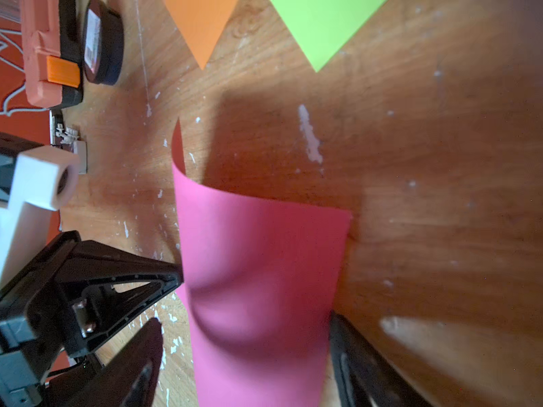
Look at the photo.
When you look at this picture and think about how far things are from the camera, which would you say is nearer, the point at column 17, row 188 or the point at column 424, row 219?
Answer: point at column 424, row 219
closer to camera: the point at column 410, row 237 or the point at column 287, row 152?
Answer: point at column 410, row 237
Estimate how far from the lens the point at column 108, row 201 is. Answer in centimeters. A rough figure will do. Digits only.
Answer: 30
